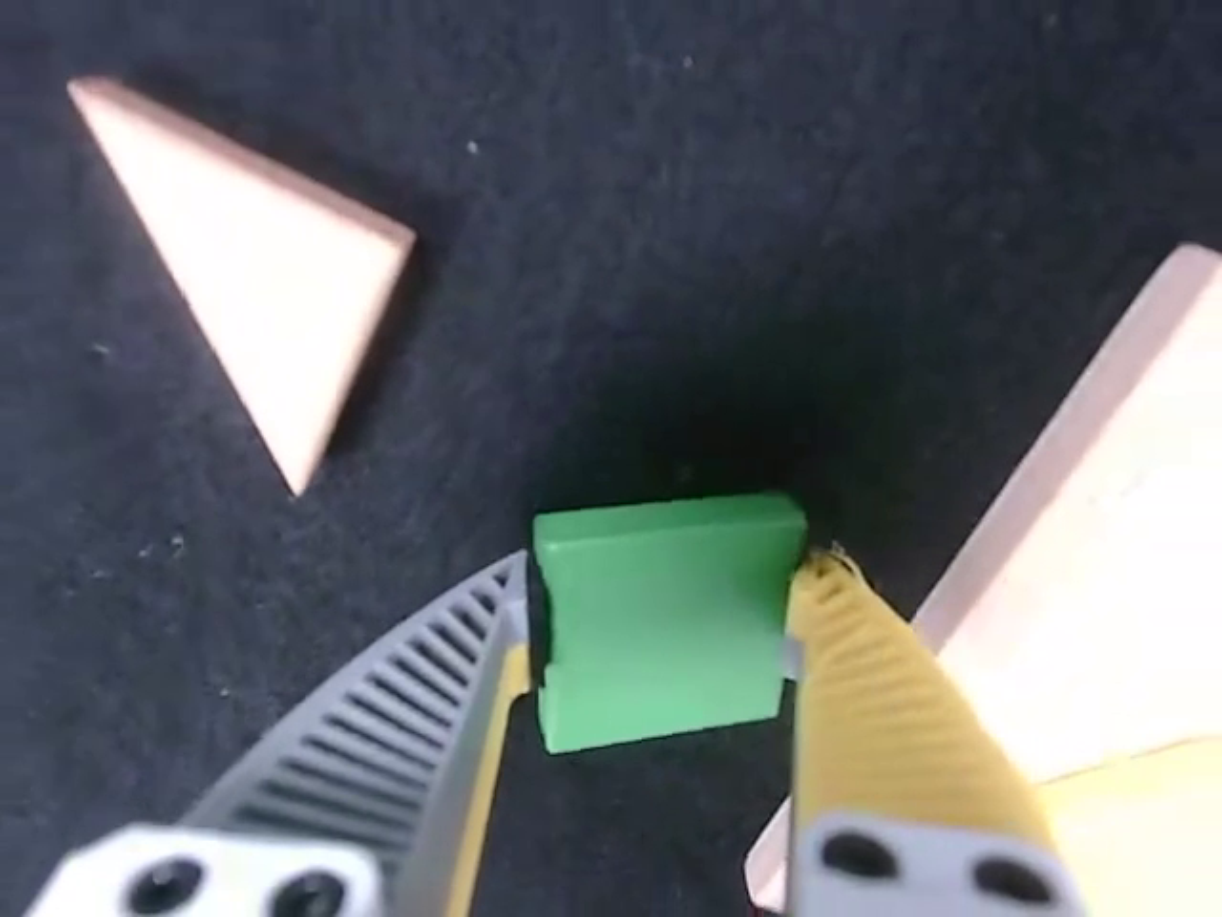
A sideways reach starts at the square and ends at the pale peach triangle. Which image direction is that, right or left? Left.
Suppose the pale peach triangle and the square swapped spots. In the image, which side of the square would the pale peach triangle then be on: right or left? Right.
